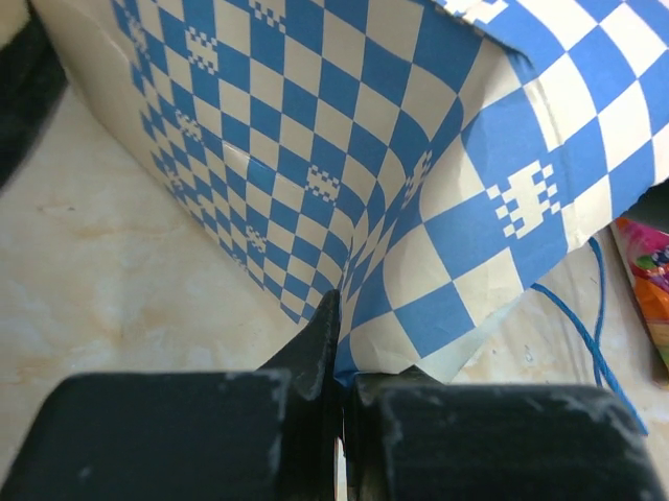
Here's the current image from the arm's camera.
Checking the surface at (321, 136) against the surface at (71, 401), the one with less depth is the surface at (71, 401).
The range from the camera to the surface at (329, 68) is 4.2 inches.
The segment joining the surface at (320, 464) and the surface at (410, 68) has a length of 3.1 inches.
